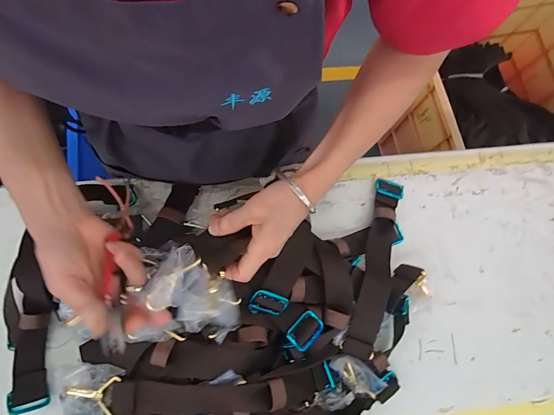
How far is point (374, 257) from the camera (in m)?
0.428
